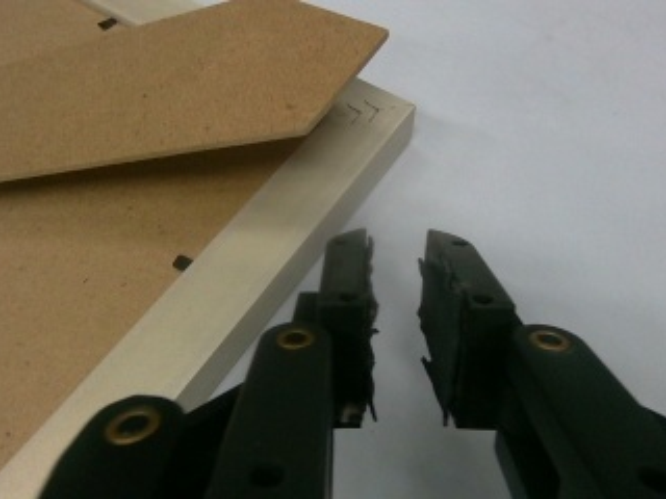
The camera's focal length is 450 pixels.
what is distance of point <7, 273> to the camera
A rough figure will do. 14 centimeters.
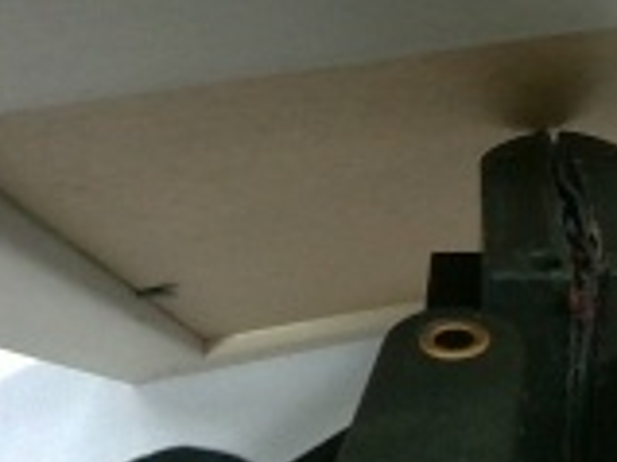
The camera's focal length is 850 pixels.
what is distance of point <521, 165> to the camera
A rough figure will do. 10 centimeters.
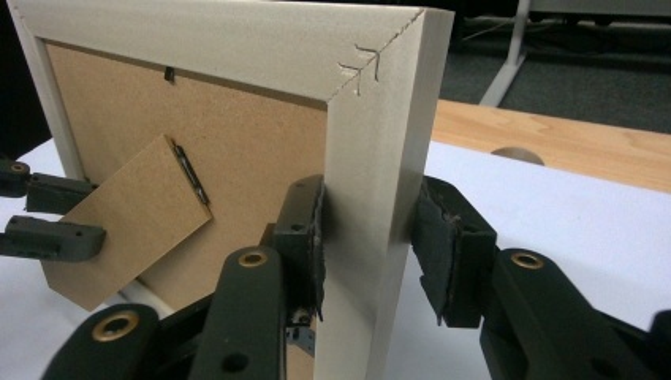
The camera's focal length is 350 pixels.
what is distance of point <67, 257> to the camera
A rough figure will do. 18 centimeters.
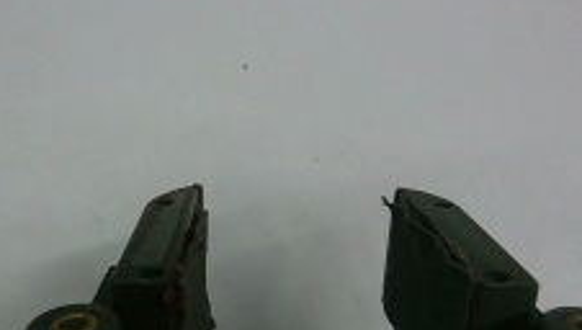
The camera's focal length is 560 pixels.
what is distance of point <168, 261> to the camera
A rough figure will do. 8 centimeters.
